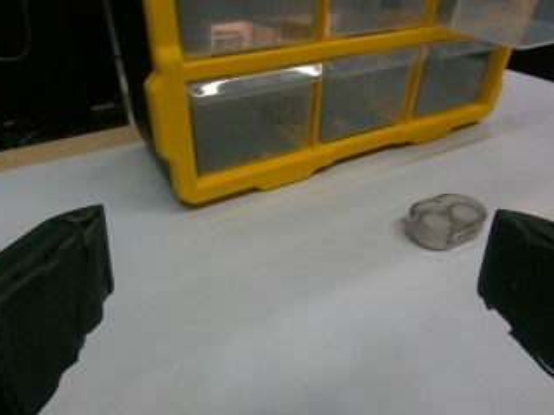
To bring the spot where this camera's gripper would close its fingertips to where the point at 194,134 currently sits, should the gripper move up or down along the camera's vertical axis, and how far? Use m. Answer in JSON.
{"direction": "up", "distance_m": 0.064}

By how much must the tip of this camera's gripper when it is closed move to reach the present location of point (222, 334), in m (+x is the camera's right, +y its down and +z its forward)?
(-0.037, 0.068, 0.109)

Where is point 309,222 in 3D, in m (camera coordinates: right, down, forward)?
(0.026, 0.012, 0.311)

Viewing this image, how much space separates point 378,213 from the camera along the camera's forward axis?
1.056ft

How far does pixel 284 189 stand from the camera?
349 millimetres

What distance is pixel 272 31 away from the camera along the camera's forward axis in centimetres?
27.9

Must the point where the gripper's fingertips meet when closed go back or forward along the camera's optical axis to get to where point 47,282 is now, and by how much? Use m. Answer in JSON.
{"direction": "back", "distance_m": 0.050}

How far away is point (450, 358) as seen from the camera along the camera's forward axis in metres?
0.216

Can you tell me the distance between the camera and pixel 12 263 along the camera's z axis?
0.203 ft

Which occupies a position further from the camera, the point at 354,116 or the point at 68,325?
the point at 354,116

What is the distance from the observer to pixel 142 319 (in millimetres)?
229

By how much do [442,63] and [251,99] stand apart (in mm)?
223

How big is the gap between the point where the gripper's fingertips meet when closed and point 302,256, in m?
0.167

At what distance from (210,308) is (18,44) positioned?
163.2 centimetres

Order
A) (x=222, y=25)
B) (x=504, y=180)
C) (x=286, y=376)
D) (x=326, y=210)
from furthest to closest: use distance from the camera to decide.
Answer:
(x=504, y=180)
(x=326, y=210)
(x=222, y=25)
(x=286, y=376)

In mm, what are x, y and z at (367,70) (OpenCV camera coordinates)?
(79, -120, 332)

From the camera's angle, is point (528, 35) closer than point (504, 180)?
Yes

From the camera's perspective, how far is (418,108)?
16.18 inches

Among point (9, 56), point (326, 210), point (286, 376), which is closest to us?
point (286, 376)

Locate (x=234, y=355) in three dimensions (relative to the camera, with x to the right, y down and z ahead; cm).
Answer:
(-2.4, 8.4, 21.2)

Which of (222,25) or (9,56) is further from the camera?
(9,56)

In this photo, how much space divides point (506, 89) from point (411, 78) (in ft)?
0.933

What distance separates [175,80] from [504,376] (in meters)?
0.265

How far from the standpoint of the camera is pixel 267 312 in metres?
0.237

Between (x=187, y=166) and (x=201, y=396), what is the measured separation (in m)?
0.166

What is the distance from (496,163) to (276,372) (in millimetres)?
325

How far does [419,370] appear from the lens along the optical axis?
20.9 centimetres
